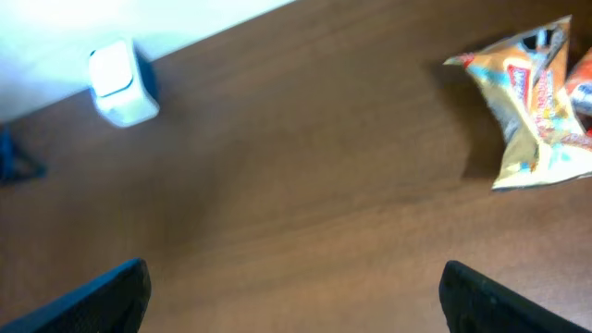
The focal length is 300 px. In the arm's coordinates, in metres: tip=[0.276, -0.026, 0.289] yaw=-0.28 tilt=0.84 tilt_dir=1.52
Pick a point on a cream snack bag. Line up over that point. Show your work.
Cream snack bag: pixel (516, 69)
Spot straight below the gripper: (354, 284)
Error right in the image ≈ 0.198 m
Error up in the image ≈ 0.223 m
Image right, in the arm's axes = (cos(yaw), sin(yaw)) = (cos(-0.28), sin(-0.28)) = (0.961, -0.276)
Image up, in the arm's axes = (-sin(yaw), cos(yaw)) = (0.276, 0.961)
Move = error right · image right + error up · image up = 0.198 · (0.961, -0.276) + 0.223 · (0.276, 0.961) = (0.252, 0.160) m
New position = tip + move = (0.276, -0.026) + (0.252, 0.160) = (0.528, 0.134) m
Distance to move = √(0.252² + 0.160²) = 0.299 m
Already lined up (within 0.02 m)? 0.299 ≥ 0.02, so no
